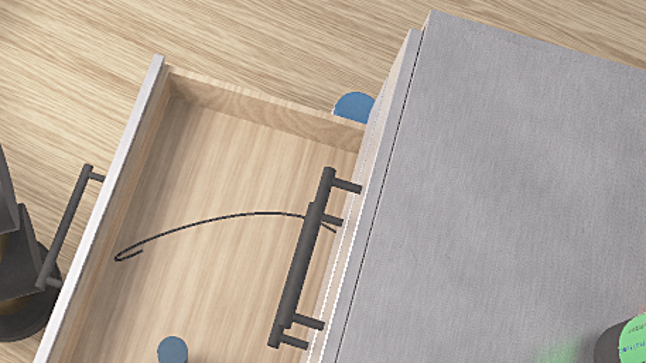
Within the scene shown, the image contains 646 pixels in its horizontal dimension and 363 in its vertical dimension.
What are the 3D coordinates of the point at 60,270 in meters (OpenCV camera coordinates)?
(-0.344, 0.117, 1.101)

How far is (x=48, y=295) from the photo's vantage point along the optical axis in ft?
3.454

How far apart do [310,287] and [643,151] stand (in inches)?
14.38

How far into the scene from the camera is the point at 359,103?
3.646 feet

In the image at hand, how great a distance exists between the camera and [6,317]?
3.398ft

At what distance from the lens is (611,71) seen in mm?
759

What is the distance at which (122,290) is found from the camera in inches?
35.70

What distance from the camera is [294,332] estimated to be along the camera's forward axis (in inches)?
36.24

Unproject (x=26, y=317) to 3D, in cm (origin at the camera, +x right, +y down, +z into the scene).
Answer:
(-36.8, 17.0, 104.0)

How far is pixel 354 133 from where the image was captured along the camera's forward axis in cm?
95.6

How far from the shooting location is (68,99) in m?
1.186
